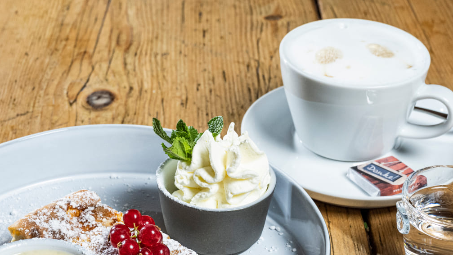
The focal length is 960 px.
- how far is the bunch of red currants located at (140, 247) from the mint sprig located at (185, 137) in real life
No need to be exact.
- Roughly 9cm.
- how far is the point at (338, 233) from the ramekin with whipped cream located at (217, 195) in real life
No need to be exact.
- Roughly 10cm.
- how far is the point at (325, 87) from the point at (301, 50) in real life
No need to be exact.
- Roughly 5cm.
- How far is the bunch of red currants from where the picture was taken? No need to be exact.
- Roughly 56cm.
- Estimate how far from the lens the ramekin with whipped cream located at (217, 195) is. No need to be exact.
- I'd say 60cm.
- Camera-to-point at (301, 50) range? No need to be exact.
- 70cm or so.
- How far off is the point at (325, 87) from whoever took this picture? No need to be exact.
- Approximately 66cm.
